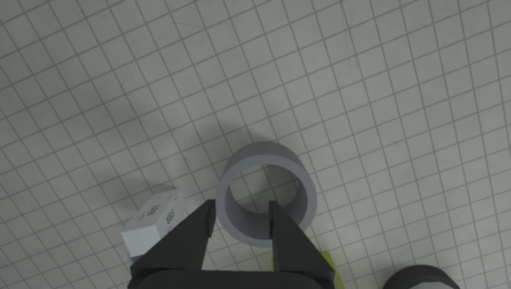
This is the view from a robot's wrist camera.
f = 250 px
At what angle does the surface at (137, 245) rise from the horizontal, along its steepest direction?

0 degrees

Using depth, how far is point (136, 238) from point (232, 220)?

0.084 m

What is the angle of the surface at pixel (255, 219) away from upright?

0 degrees

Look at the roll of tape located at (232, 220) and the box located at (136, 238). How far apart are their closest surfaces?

0.044 m

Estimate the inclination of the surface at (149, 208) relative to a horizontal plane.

90 degrees

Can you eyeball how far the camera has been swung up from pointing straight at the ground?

14 degrees

